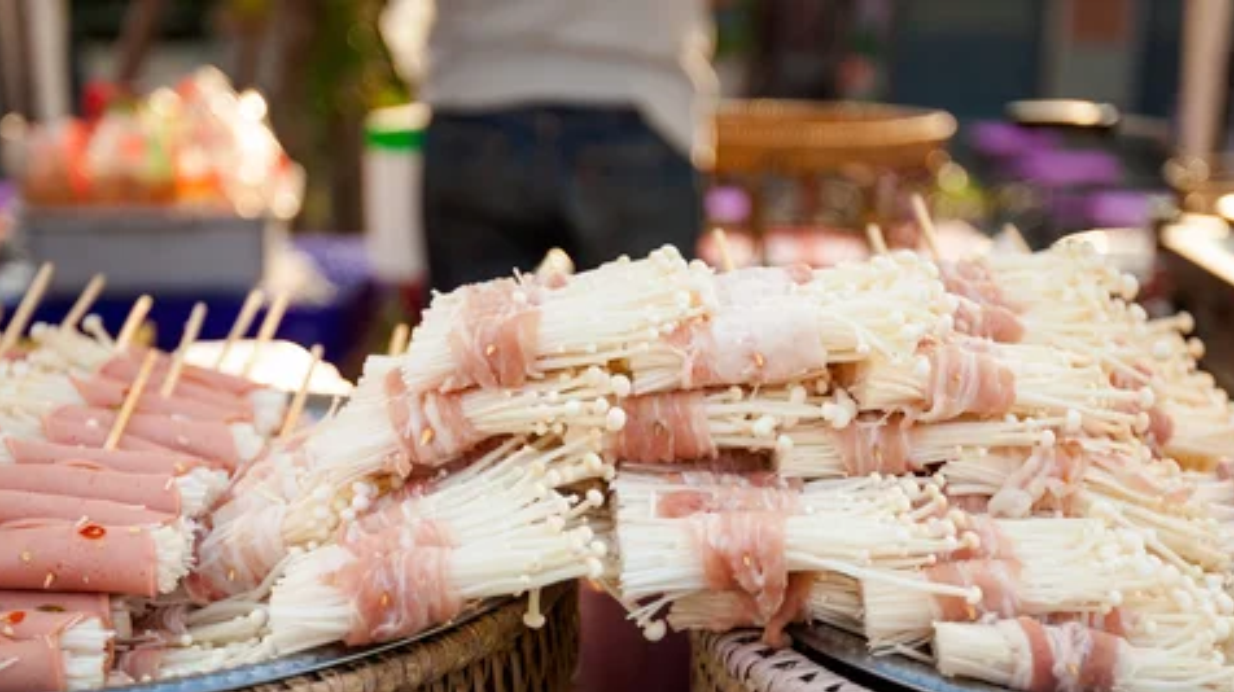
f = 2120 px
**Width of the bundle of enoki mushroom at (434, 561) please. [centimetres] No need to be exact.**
About 5 centimetres.

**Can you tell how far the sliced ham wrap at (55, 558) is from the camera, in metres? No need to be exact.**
About 0.79 metres.

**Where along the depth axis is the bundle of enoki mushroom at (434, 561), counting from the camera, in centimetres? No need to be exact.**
About 78 centimetres.

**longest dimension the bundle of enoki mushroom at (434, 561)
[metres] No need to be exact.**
About 0.13 metres.

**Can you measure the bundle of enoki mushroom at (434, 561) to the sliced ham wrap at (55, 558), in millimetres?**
About 141 millimetres.

